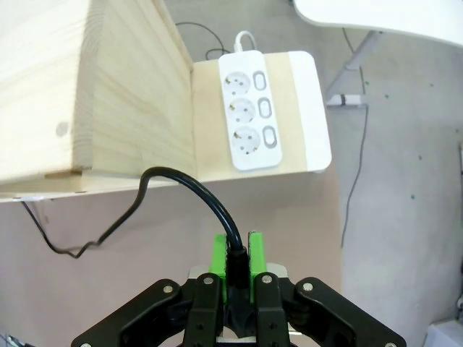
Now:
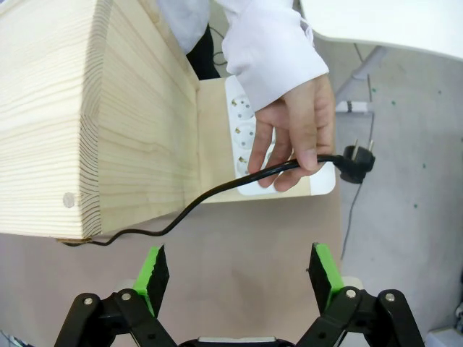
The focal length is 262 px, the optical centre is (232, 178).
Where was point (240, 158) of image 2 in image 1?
[235, 134]
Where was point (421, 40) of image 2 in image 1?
[411, 25]
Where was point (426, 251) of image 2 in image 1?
[424, 242]
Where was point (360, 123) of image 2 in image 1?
[354, 116]
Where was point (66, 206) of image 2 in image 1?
[59, 135]
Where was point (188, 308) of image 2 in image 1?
hidden
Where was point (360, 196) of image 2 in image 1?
[357, 189]
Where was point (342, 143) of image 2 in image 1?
[336, 136]
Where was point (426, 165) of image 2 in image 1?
[422, 157]
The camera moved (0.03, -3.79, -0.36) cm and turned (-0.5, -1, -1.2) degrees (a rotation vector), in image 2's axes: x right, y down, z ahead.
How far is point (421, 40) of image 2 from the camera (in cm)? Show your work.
Same point in image 1: (411, 25)
Lens distortion: too large to triangulate
Depth ≈ 43.7 cm
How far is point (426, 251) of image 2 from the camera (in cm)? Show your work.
Same point in image 1: (424, 242)
Lens distortion: too large to triangulate
Depth ≈ 125.1 cm
